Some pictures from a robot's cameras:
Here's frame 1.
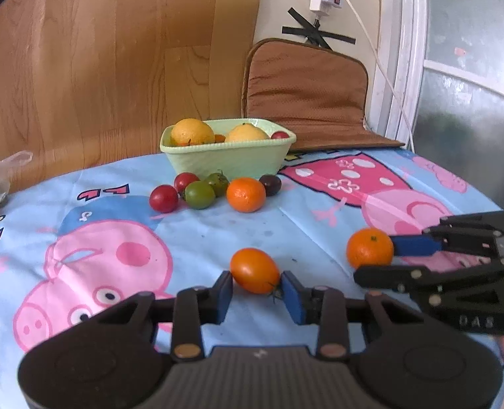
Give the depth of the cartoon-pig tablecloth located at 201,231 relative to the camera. roughly 22.2 centimetres
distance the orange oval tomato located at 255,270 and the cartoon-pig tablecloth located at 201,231 roughly 9.3 centimetres
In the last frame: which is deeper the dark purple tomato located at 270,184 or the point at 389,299 the dark purple tomato located at 270,184
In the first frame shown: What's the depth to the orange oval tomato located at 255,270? roughly 14.3 centimetres
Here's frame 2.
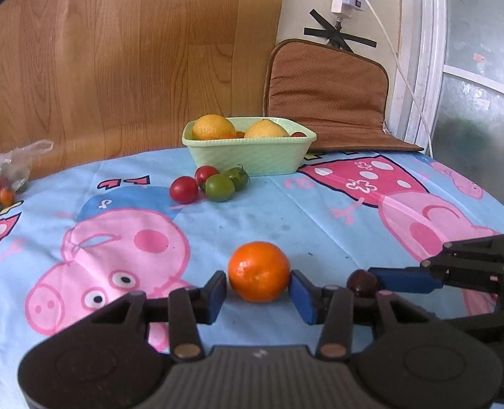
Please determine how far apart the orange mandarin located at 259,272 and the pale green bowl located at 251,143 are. roughly 17.7 centimetres
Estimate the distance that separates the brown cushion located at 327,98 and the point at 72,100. roughly 54.9 centimetres
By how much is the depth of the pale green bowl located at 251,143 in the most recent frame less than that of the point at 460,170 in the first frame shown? 18.9 centimetres
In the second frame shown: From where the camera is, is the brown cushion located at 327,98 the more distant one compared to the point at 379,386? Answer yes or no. yes
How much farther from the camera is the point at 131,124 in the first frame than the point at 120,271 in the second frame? 25.7 centimetres
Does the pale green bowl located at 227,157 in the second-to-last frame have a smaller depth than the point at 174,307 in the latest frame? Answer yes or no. no
